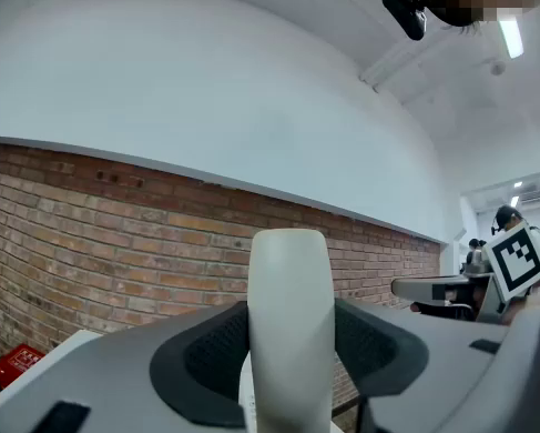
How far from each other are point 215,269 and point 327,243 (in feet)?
1.899

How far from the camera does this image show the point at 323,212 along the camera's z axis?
0.890 m

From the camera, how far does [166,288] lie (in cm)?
56.4

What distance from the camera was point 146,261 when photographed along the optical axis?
1.822 feet

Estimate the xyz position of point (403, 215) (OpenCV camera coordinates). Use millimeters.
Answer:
(950, -7, 990)

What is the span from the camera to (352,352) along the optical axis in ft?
0.205

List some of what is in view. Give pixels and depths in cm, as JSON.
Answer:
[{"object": "handset", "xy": [289, 348], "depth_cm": 7.2}]

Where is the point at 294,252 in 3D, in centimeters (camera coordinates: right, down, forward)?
(1.3, 2.0, 9.1)

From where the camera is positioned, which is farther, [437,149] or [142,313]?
[437,149]

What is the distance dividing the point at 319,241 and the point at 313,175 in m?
0.682

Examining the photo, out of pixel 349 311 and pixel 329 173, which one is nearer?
pixel 349 311

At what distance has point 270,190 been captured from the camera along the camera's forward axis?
0.665 meters

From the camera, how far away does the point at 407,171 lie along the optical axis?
1.142 m

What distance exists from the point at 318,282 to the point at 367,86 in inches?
74.21

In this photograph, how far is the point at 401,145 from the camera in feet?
3.912

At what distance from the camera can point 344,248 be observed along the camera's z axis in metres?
0.907

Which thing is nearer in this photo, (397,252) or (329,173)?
(329,173)

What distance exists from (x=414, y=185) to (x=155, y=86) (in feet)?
6.106
